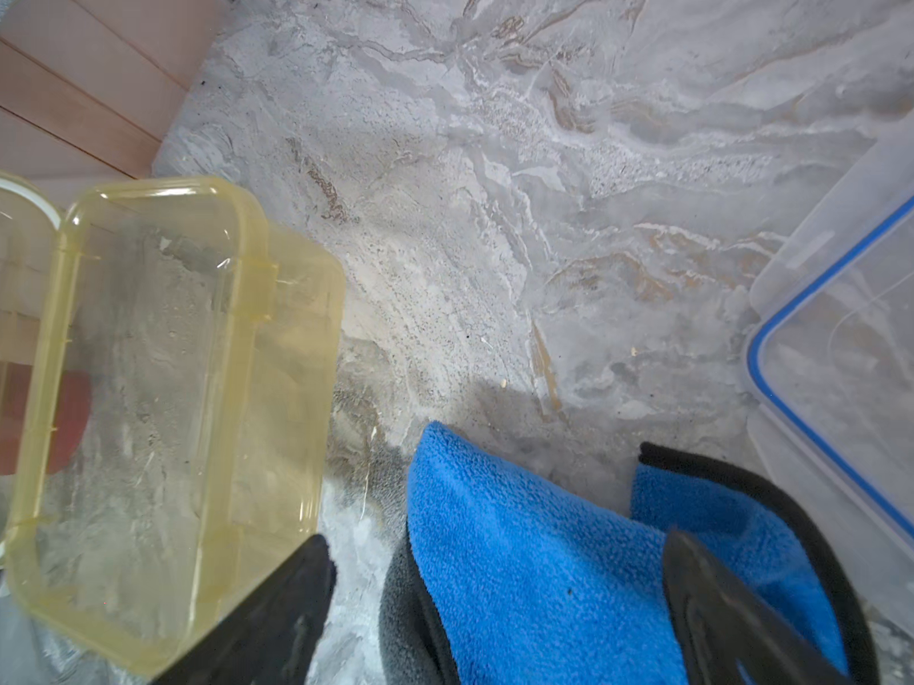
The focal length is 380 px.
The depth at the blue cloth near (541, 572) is 15 centimetres.
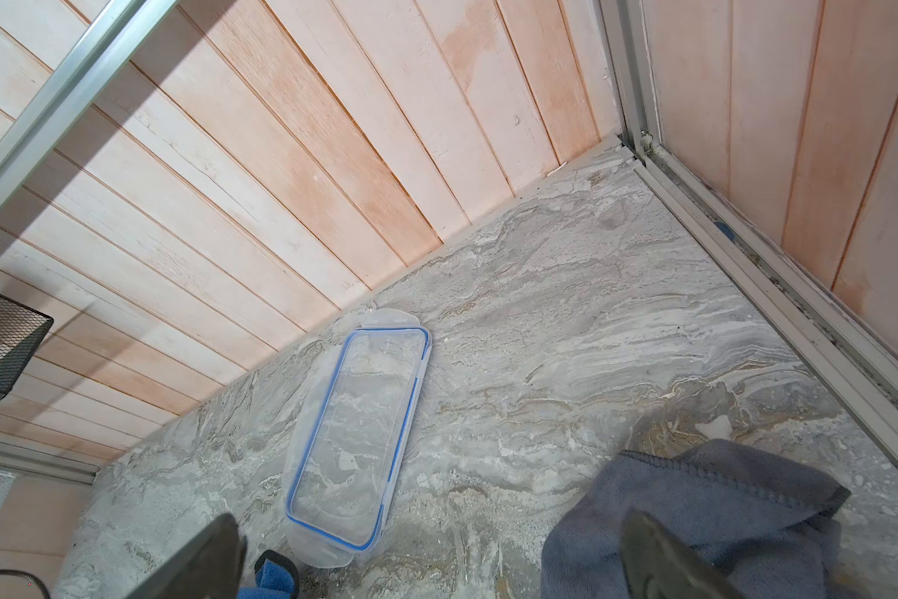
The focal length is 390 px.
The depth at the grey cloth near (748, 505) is 20 centimetres.
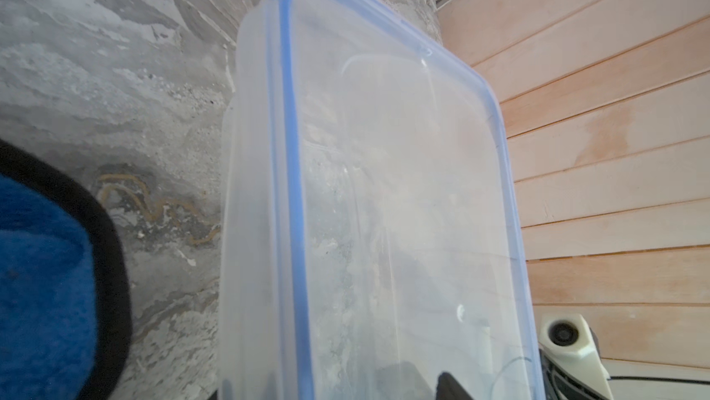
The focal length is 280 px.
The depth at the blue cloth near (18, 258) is 7 centimetres.
